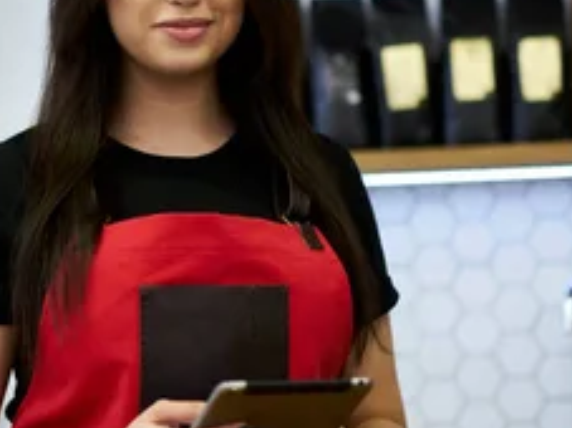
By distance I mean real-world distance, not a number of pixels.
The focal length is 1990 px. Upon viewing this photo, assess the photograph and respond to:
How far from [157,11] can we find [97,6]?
81 mm

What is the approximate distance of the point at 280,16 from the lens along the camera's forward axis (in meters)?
2.22

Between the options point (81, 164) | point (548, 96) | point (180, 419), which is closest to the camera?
point (180, 419)

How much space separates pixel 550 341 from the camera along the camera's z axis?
3965mm

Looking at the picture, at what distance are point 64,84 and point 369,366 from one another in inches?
18.9

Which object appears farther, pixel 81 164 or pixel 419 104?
pixel 419 104

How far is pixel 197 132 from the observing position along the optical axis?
230 centimetres

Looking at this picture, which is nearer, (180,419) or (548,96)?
(180,419)

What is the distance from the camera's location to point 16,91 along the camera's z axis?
4.10m

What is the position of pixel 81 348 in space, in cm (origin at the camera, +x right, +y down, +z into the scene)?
(-22, 15, 215)

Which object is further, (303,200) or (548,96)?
(548,96)

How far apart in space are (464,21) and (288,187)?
1633 mm

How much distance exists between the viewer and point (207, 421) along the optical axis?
172cm

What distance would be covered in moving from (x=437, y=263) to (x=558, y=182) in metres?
0.29

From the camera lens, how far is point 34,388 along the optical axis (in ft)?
7.13

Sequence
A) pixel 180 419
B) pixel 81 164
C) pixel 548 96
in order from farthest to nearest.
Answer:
pixel 548 96 → pixel 81 164 → pixel 180 419

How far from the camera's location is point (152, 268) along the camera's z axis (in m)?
2.18

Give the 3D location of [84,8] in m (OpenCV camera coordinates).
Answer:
(-0.22, -0.23, 2.19)

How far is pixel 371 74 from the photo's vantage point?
3854 mm

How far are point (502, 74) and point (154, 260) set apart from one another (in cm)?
179

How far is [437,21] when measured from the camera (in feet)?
13.0

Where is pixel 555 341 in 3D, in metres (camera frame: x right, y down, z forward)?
(0.53, 0.25, 3.96)

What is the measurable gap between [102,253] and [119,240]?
26 mm
